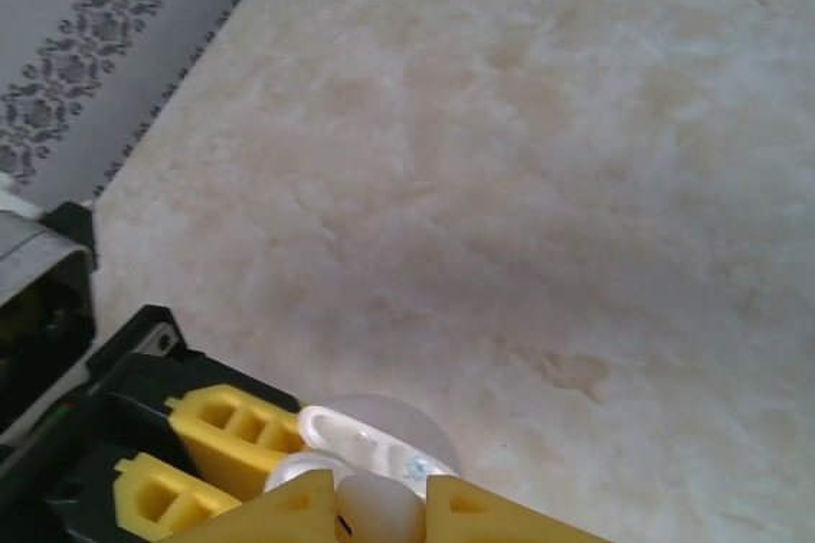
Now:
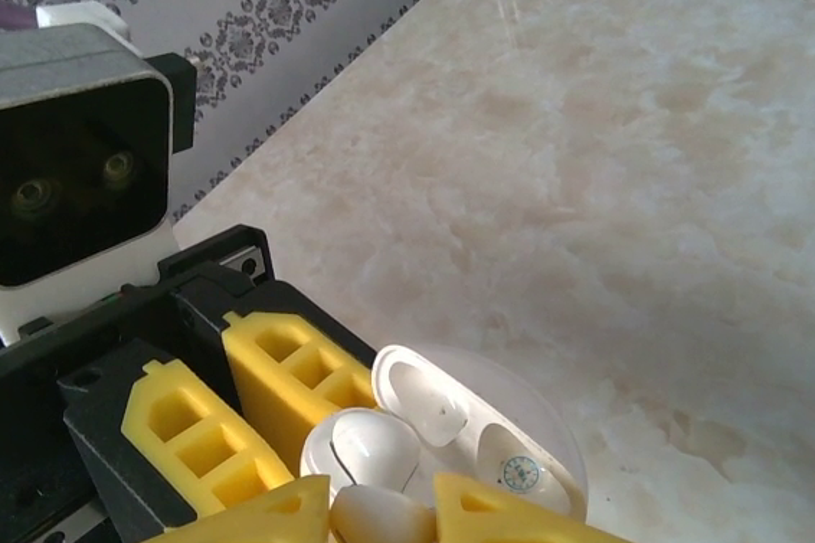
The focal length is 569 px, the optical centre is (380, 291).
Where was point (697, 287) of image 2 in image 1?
[548, 234]
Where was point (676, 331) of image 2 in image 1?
[536, 280]
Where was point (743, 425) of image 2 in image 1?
[604, 352]
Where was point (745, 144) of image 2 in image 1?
[567, 92]
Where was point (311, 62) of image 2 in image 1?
[153, 72]
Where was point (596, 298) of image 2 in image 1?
[464, 263]
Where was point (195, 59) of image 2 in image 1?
[22, 95]
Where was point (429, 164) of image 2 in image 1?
[290, 161]
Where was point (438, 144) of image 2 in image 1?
[294, 139]
